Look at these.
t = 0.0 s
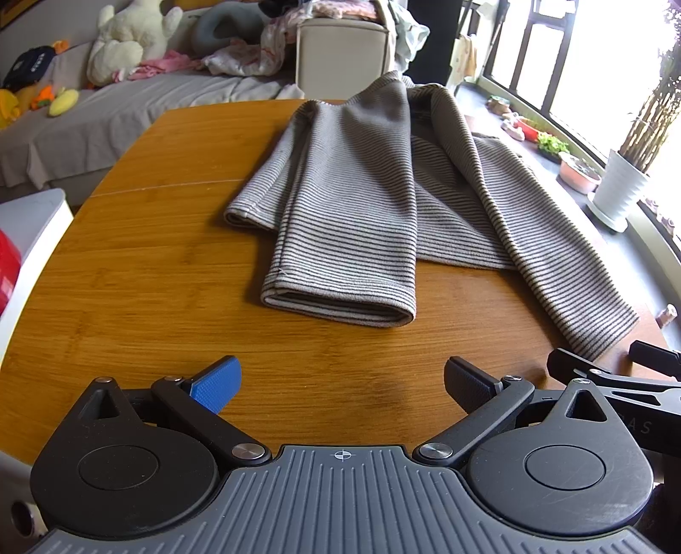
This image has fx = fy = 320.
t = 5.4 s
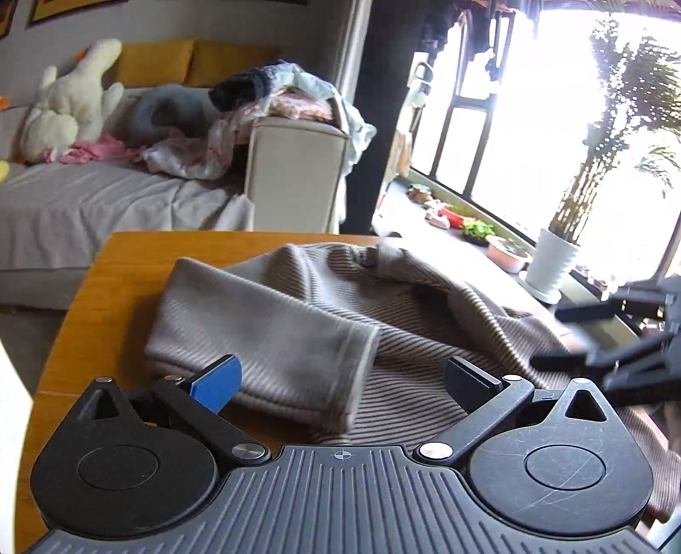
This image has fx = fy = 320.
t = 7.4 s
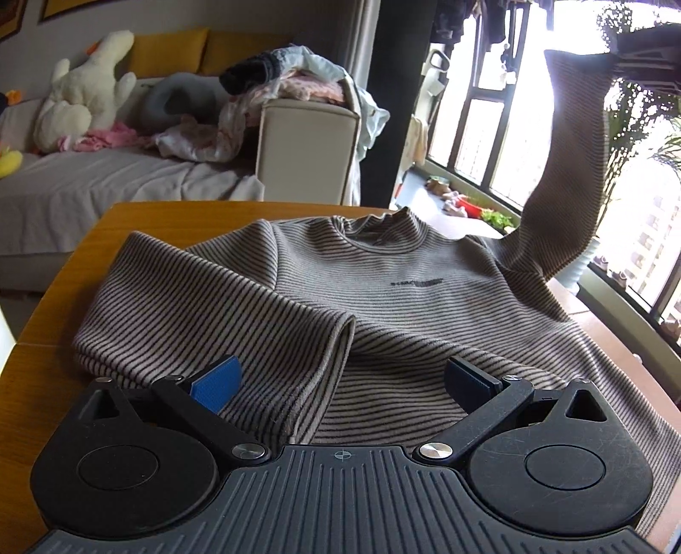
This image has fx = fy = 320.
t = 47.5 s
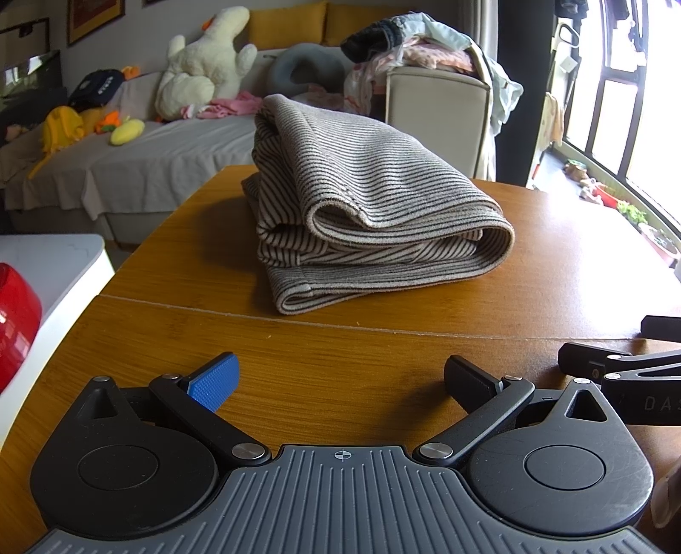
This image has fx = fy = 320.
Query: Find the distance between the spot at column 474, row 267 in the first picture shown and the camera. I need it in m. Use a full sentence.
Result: Relative to the camera, the spot at column 474, row 267 in the first picture shown sits at a depth of 0.22 m.
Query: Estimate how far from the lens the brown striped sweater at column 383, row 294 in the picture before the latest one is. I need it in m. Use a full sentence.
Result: The photo places the brown striped sweater at column 383, row 294 in the picture before the latest one at a depth of 0.24 m.
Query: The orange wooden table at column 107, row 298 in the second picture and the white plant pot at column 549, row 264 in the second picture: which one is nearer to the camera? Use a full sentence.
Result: Depth-wise, of the orange wooden table at column 107, row 298 in the second picture and the white plant pot at column 549, row 264 in the second picture, the nearer is the orange wooden table.
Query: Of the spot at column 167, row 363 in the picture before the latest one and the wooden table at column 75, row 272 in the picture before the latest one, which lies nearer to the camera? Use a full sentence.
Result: Of the wooden table at column 75, row 272 in the picture before the latest one and the spot at column 167, row 363 in the picture before the latest one, the one nearer the lens is the spot at column 167, row 363 in the picture before the latest one.
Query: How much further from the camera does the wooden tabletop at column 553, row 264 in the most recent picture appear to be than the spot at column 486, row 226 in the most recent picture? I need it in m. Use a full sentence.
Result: From the camera, the wooden tabletop at column 553, row 264 in the most recent picture is more distant than the spot at column 486, row 226 in the most recent picture by 0.04 m.
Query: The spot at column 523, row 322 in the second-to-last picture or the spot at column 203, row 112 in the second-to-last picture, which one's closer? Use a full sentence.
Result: Of the spot at column 523, row 322 in the second-to-last picture and the spot at column 203, row 112 in the second-to-last picture, the one nearer the lens is the spot at column 523, row 322 in the second-to-last picture.
